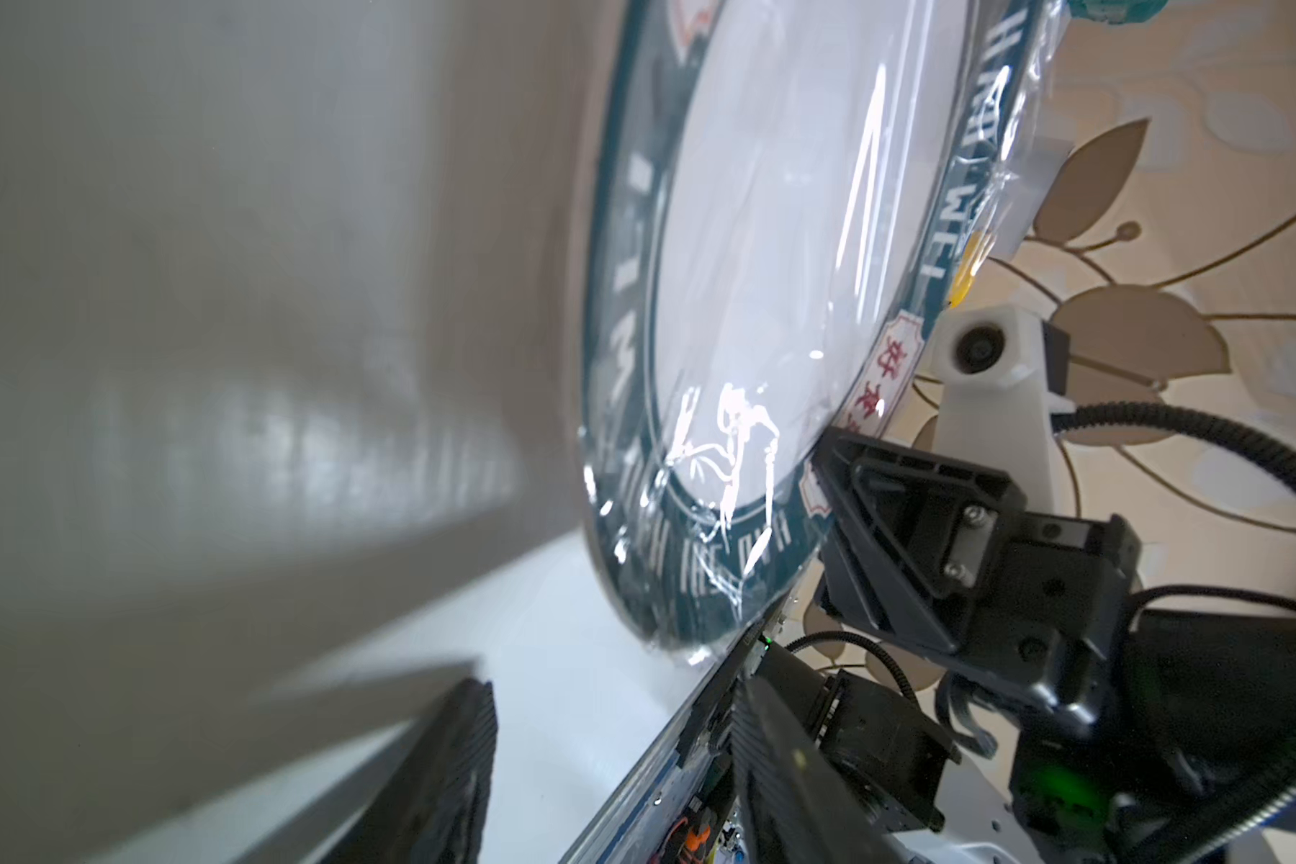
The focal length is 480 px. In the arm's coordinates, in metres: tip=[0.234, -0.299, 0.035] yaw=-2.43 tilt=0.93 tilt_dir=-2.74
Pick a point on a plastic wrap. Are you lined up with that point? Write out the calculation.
Plastic wrap: pixel (820, 130)
Spot straight below the gripper: (536, 633)
Gap right in the image ≈ 0.076 m
Gap up in the image ≈ 0.081 m
Image right, in the arm's axes = (cos(yaw), sin(yaw)) = (cos(-2.43), sin(-2.43)) = (-0.757, -0.653)
Image up, in the arm's axes = (-sin(yaw), cos(yaw)) = (0.653, -0.757)
Move = gap right · image right + gap up · image up = 0.076 · (-0.757, -0.653) + 0.081 · (0.653, -0.757) = (-0.005, -0.111) m
Target = tip + move = (0.234, -0.299) + (-0.005, -0.111) = (0.229, -0.410) m
Length of the move = √((-0.005)² + (-0.111)²) = 0.111 m
Lined up (within 0.02 m)? 0.111 ≥ 0.02, so no
